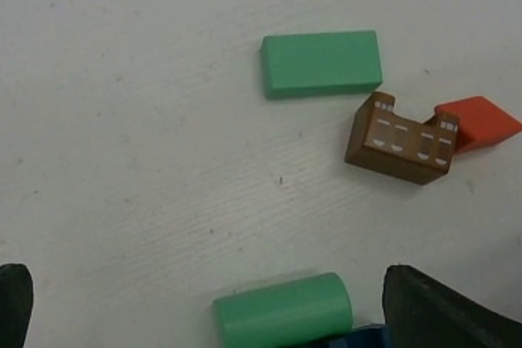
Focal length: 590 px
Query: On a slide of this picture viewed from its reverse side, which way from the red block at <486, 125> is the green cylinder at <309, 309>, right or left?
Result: Right
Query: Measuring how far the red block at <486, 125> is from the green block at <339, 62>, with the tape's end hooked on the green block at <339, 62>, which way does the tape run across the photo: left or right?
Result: Right
